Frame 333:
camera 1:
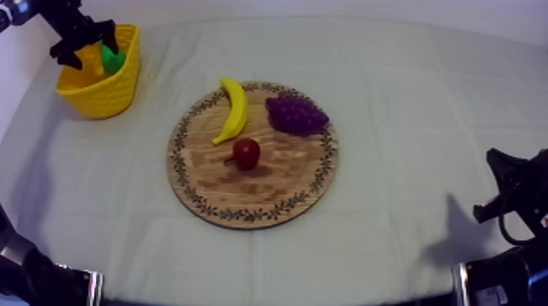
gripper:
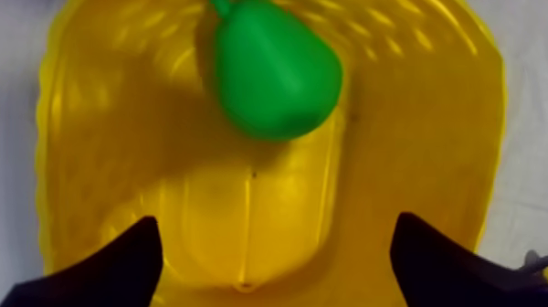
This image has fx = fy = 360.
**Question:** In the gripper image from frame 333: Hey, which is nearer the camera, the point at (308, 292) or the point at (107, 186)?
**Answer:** the point at (107, 186)

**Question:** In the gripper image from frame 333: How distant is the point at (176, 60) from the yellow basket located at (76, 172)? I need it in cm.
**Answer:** 8.9 centimetres

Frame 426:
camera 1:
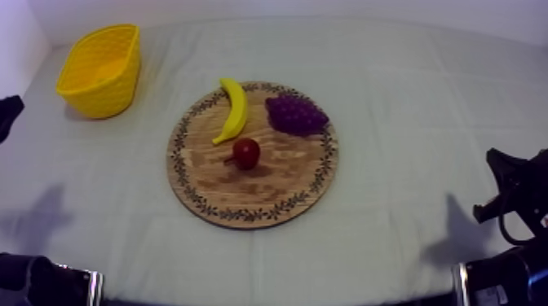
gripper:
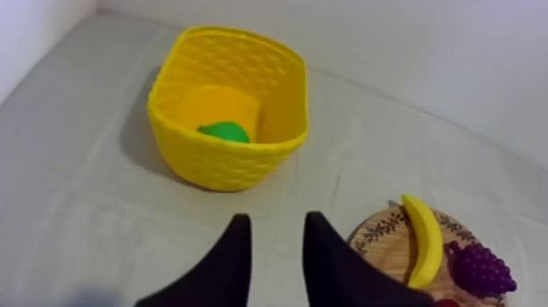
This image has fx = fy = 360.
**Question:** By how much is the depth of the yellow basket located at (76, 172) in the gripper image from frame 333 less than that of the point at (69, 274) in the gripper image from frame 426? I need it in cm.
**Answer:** 21.5 centimetres

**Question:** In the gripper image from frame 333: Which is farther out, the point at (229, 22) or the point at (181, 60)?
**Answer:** the point at (181, 60)

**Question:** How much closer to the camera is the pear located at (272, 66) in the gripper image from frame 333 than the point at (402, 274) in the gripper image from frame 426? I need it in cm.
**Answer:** 30.1 centimetres

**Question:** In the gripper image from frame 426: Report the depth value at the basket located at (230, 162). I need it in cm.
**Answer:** 39.9 centimetres

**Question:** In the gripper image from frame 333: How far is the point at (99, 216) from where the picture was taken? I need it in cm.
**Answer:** 14.9 centimetres

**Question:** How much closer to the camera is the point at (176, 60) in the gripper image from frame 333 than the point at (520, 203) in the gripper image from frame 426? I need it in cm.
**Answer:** 45.3 centimetres

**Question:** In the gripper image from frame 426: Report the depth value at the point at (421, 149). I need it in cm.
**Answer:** 64.0 centimetres

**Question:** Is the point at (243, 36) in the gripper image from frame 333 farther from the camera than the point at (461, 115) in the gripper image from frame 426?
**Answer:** no

